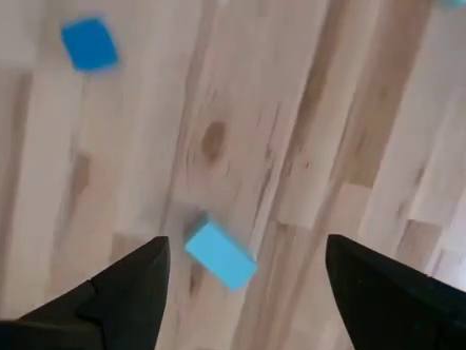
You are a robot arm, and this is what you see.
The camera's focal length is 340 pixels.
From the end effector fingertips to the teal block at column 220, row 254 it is 7.2in.
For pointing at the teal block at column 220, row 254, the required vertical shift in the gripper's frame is down.
